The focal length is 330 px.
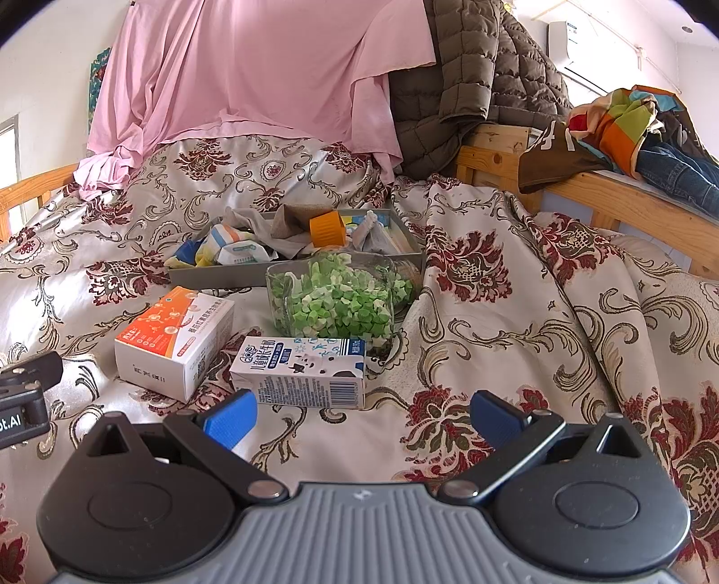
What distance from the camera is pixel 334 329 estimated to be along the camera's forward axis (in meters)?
0.32

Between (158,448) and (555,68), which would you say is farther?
(555,68)

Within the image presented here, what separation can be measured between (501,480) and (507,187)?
688 millimetres

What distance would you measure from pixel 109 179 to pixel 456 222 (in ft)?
2.98

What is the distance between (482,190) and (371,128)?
1.298ft

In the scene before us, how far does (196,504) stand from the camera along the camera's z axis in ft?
0.16

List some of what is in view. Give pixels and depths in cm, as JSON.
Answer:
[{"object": "orange cap", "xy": [328, 228], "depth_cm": 42.7}, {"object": "pink sheet", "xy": [252, 81], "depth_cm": 89.7}, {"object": "blue-and-white milk carton", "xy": [301, 371], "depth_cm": 26.3}, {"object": "grey tray", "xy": [216, 273], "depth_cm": 41.2}, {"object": "brown quilted jacket", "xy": [472, 81], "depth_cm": 62.3}, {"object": "orange-and-white box", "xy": [173, 342], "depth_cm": 25.5}]

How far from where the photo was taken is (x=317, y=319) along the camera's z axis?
0.31 meters

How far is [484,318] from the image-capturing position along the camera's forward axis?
369 mm

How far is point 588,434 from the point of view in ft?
0.23

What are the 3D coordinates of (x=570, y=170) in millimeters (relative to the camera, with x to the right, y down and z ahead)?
(347, -239, 447)

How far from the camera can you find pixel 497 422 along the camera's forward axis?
0.10 meters

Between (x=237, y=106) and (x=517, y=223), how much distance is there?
977 mm

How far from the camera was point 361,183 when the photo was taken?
0.74 metres

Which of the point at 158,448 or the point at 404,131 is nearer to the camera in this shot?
the point at 158,448

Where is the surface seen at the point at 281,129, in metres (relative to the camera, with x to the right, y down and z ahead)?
(-0.237, -0.530, 0.843)

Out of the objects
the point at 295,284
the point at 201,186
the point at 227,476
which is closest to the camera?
the point at 227,476

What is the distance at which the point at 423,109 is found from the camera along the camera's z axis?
790 millimetres
